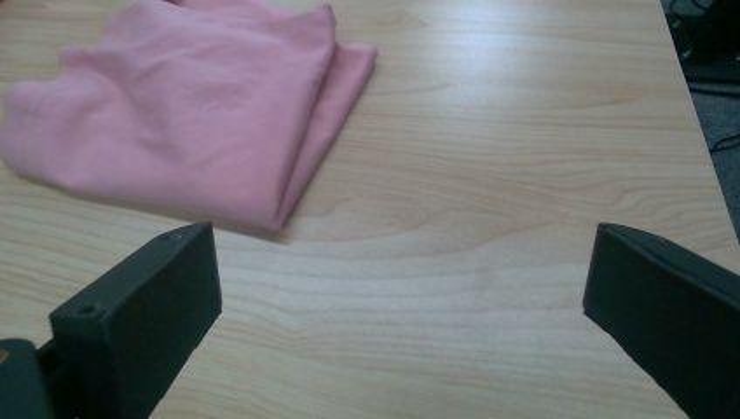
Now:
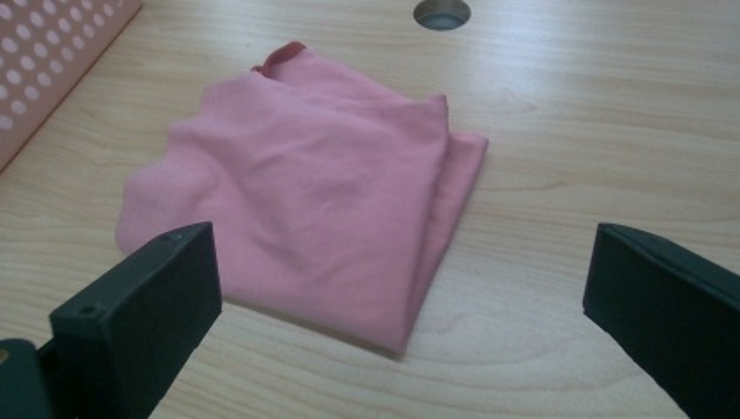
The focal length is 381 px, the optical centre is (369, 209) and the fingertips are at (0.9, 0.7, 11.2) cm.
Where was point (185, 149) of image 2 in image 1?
[77, 70]
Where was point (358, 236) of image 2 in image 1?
[239, 129]
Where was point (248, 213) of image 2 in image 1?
[135, 120]
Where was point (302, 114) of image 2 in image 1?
[191, 27]
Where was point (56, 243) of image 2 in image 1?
out of view
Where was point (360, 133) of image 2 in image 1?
[248, 44]
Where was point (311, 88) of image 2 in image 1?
[209, 12]
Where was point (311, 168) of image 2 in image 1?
[196, 73]
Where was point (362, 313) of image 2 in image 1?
[236, 192]
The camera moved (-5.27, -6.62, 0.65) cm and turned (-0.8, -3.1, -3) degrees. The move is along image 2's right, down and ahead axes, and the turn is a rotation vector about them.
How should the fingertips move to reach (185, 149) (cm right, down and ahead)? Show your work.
In image 1: (77, 70)
Lens distortion: small
Without the rotation = (77, 70) rotated by (0.8, 3.1, 3) degrees = (114, 55)
Disparity in y = 55 - 149 = -94 px
Pixels from centre = 55 - 209 = -154 px
Depth = (focal length * move down - pixels from centre * move ahead) / disparity = (381 * (-6.62) - (-154) * 0.65) / (-94) = (-2522.22 - (-100.1)) / (-94) = -2422.12 / (-94) = 25.8 cm
Right of the camera = (x - centre x) * depth / focal length = (185 - 369) * 25.8 / 381 = -12.5 cm
Down from the camera = (y - centre y) * depth / focal length = (149 - 209) * 25.8 / 381 = -4.1 cm
From the fingertips = (right, down, depth) - fingertips = (-12.5, -4.1, 25.8) - (0.9, 0.7, 11.2) = (-13.4, -4.8, 14.6) cm
If I closed now, would that point be between the fingertips? no
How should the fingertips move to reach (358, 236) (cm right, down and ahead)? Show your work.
In image 1: (239, 129)
Lens distortion: small
Without the rotation = (239, 129) rotated by (0.8, 3.1, 3) degrees = (266, 119)
Disparity in y = 119 - 236 = -117 px
Pixels from centre = 119 - 209 = -90 px
Depth = (focal length * move down - pixels from centre * move ahead) / disparity = (381 * (-6.62) - (-90) * 0.65) / (-117) = (-2522.22 - (-58.5)) / (-117) = -2463.72 / (-117) = 21.1 cm
Right of the camera = (x - centre x) * depth / focal length = (358 - 369) * 21.1 / 381 = -0.6 cm
Down from the camera = (y - centre y) * depth / focal length = (236 - 209) * 21.1 / 381 = 1.5 cm
From the fingertips = (right, down, depth) - fingertips = (-0.6, 1.5, 21.1) - (0.9, 0.7, 11.2) = (-1.5, 0.8, 9.9) cm
If I closed now, would that point be between the fingertips? no
